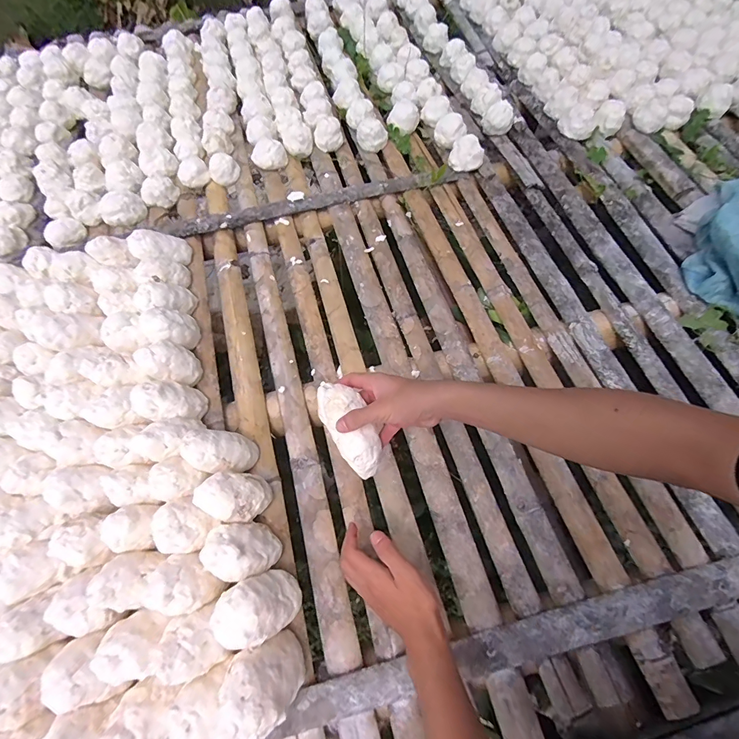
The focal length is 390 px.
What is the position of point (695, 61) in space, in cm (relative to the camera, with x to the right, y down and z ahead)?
(76.3, -72.0, 91.8)

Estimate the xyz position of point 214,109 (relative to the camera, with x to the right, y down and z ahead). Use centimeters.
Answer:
(-38.0, -63.5, 96.0)

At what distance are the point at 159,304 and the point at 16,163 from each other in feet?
2.06

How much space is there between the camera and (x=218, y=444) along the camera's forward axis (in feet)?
1.90

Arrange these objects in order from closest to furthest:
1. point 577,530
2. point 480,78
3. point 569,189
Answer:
point 577,530 < point 569,189 < point 480,78

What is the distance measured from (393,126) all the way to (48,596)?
42.36 inches

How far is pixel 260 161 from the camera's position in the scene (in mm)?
905

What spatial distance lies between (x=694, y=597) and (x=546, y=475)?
21.5cm

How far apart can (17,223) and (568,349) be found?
46.09 inches

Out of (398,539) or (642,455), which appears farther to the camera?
(398,539)

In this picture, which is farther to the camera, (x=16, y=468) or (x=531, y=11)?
(x=531, y=11)

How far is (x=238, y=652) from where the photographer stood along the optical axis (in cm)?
47.6

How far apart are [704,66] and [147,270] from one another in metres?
1.32

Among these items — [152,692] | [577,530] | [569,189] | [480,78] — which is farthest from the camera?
[480,78]

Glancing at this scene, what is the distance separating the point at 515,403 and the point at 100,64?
1.38 metres

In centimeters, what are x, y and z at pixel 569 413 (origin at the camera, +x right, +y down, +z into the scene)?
(19.3, 4.2, 37.9)

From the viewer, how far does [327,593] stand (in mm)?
554

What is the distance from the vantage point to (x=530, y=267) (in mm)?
767

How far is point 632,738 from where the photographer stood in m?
0.47

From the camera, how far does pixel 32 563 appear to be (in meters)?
0.53

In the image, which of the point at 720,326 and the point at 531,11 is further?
the point at 531,11

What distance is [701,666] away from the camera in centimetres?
47.6

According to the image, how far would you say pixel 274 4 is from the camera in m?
1.11
